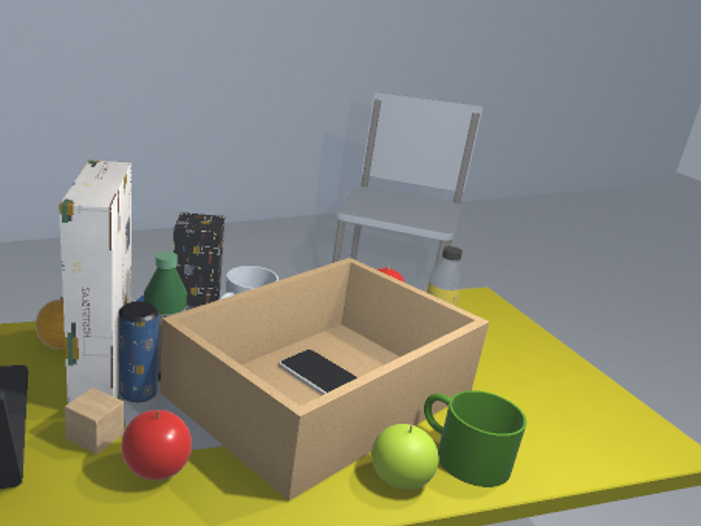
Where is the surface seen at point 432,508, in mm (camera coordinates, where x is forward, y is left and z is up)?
(825, -93, -287)

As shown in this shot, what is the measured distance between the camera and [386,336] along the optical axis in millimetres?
1132

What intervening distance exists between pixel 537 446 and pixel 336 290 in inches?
14.90

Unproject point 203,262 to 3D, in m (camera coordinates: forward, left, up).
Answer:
(1.040, 0.227, 0.001)

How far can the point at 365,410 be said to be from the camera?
84.6 cm

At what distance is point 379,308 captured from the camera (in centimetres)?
112.8

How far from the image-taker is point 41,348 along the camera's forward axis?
0.986 m

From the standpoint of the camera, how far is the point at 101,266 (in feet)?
2.577

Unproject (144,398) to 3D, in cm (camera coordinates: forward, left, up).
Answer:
(90.1, 27.9, -18.5)

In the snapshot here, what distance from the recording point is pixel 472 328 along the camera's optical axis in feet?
3.252

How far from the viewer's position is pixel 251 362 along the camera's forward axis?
40.82 inches

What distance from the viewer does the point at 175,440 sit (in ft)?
2.473

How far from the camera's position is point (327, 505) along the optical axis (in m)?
0.797
